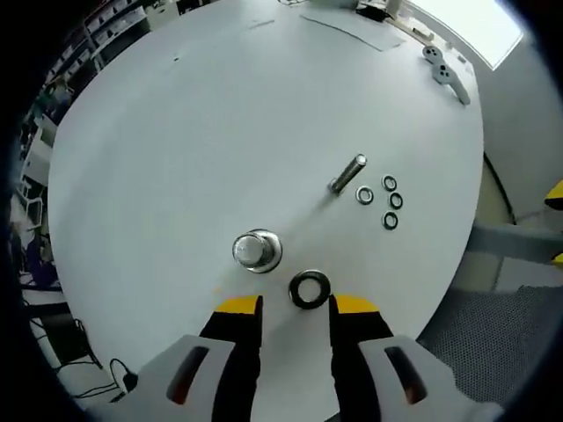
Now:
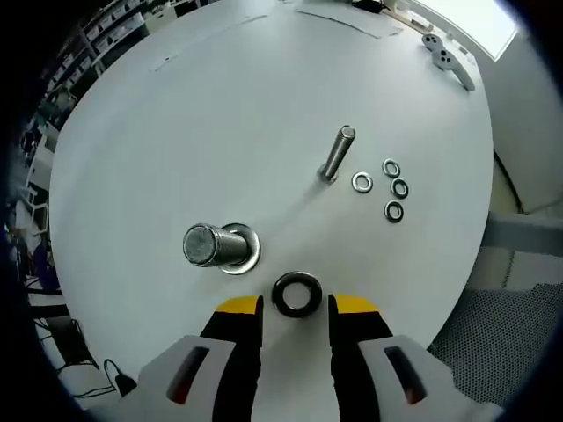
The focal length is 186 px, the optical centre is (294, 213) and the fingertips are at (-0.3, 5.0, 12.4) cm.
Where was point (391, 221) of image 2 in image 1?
[388, 229]
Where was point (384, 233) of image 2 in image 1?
[382, 239]
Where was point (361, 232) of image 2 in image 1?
[362, 237]
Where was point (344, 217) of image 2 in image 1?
[349, 224]
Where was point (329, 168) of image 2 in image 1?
[339, 183]
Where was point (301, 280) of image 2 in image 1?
[314, 277]
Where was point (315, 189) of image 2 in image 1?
[325, 200]
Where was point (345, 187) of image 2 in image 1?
[350, 199]
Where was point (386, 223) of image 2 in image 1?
[383, 230]
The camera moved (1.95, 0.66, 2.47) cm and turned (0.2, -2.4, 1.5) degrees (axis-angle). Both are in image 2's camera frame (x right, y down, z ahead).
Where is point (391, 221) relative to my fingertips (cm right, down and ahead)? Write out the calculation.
In image 1: (388, 229)
Lens distortion: small
Without the rotation = (388, 229) rotated by (-0.2, 2.4, -1.5) degrees = (398, 227)
Disparity in x = 398 - 391 = 7 px, too small to triangulate
Depth: about 14.2 cm
Right of the camera: about 8.2 cm
Down from the camera: about 0.7 cm
Offset = (right, down, depth) - fingertips = (8.2, 0.7, 14.2) - (-0.3, 5.0, 12.4) = (8.5, -4.3, 1.8) cm
If I closed now, would that point be between the fingertips? no
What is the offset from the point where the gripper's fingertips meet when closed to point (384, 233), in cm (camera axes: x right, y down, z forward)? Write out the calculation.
In image 1: (382, 239)
Lens distortion: small
Without the rotation = (382, 239) rotated by (-0.2, 2.4, -1.5) degrees = (392, 238)
Disparity in x = 392 - 384 = 8 px, too small to triangulate
Depth: about 14.0 cm
Right of the camera: about 7.4 cm
Down from the camera: about 1.6 cm
Offset = (right, down, depth) - fingertips = (7.4, 1.6, 14.0) - (-0.3, 5.0, 12.4) = (7.7, -3.4, 1.6) cm
If I closed now, would that point be between the fingertips? no
